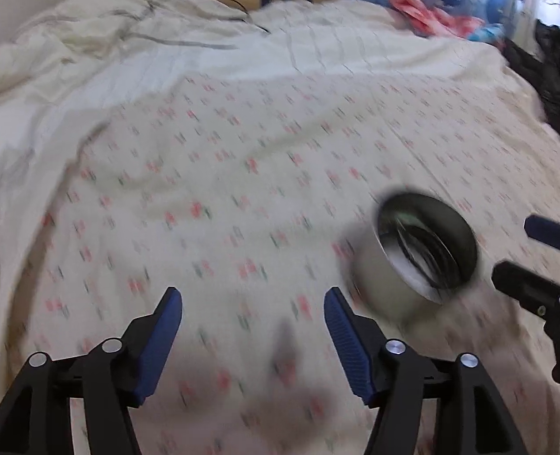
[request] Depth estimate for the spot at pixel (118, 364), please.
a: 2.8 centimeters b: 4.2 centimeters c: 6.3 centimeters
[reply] c: 6.3 centimeters
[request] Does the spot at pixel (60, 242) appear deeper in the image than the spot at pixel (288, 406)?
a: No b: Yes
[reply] b: Yes
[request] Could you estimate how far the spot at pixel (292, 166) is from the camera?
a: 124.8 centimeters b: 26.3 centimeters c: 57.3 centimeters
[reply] b: 26.3 centimeters
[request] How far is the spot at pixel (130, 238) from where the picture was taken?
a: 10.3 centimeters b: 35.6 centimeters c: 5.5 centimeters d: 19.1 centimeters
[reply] d: 19.1 centimeters
